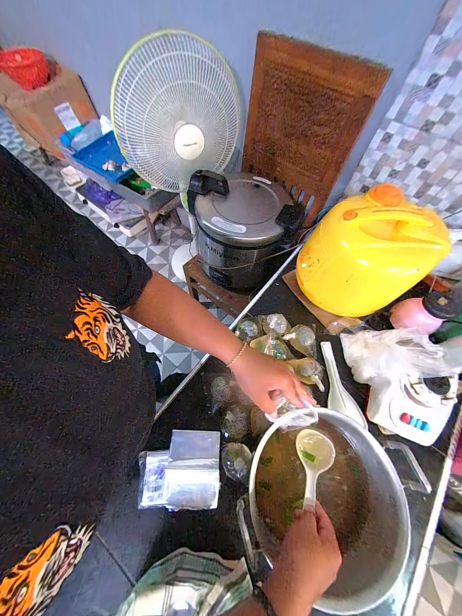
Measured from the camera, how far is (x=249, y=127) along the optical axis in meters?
0.887

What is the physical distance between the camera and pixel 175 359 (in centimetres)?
135.1

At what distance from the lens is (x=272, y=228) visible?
75.8cm

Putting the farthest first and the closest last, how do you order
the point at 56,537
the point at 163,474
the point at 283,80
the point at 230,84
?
the point at 230,84 > the point at 283,80 > the point at 163,474 > the point at 56,537

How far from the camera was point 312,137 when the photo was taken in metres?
0.754

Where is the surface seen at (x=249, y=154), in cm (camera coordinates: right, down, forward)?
(8.8, -74.4, 103.2)

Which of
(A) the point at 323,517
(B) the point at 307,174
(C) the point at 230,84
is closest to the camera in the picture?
(A) the point at 323,517

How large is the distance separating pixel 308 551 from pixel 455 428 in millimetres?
523

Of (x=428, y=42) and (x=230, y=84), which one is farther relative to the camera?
(x=230, y=84)

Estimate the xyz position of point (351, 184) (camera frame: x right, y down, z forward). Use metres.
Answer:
(0.450, -0.458, 0.794)

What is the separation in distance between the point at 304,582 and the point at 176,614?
25.1 cm

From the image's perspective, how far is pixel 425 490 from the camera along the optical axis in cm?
33.7

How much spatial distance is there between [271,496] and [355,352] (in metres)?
0.393

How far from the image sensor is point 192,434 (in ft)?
1.683

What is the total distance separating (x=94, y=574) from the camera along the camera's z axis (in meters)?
0.403

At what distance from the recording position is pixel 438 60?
50.0cm

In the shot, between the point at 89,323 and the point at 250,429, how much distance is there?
0.430 metres

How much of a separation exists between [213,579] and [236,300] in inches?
33.94

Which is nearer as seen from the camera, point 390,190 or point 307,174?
point 390,190

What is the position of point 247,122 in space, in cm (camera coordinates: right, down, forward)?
(6.6, -75.1, 86.2)

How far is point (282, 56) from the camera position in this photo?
509 millimetres

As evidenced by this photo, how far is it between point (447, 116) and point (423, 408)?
730mm

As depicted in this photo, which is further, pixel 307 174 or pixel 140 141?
pixel 307 174
